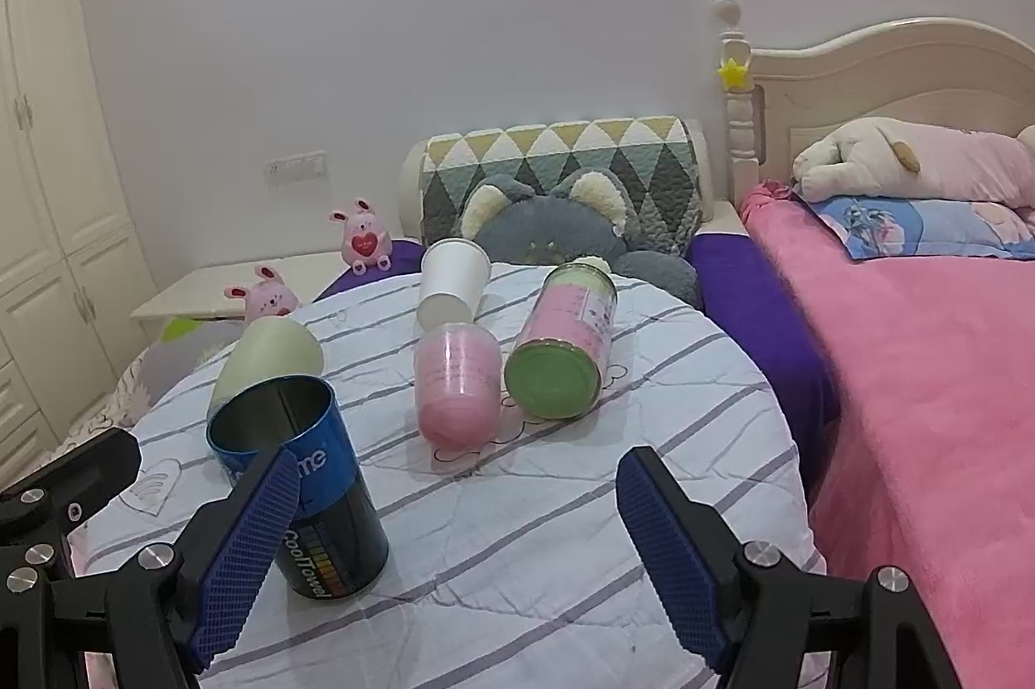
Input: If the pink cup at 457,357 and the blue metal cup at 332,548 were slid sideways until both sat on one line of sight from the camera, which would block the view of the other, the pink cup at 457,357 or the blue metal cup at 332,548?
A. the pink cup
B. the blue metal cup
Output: B
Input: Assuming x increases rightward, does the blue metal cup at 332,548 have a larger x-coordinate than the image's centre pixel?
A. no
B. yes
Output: A
